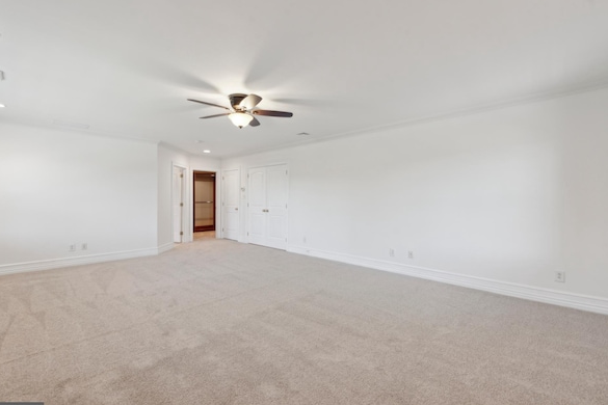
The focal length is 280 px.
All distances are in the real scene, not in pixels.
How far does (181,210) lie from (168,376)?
624cm

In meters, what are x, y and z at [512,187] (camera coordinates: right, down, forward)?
(2.65, -0.19, 3.60)

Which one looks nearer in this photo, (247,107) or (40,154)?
(247,107)

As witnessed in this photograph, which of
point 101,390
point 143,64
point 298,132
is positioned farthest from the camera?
point 298,132

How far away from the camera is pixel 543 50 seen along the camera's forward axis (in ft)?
7.84

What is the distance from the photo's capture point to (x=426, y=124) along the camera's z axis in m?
4.37

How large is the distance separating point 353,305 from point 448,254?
183cm

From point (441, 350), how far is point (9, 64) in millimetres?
4564

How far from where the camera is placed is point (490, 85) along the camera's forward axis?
3.10 metres

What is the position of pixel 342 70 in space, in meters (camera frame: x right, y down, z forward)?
(0.37, -1.26, 2.72)

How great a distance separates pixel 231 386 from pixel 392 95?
10.8 ft

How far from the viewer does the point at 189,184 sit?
762 cm

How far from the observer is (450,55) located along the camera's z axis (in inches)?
96.6

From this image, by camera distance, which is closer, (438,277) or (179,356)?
(179,356)

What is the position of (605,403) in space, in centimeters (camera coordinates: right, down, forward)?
(185, 123, 173)

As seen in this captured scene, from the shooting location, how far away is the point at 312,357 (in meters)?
2.19

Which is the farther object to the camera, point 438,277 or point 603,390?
point 438,277

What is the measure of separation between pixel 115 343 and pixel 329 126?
400 cm

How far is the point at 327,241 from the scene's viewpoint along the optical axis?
5729 millimetres

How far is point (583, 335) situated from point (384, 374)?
2.07 metres

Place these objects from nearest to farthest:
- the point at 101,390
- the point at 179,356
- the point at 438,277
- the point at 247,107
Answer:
1. the point at 101,390
2. the point at 179,356
3. the point at 247,107
4. the point at 438,277

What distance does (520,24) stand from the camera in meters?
2.03

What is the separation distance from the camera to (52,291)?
12.0 ft
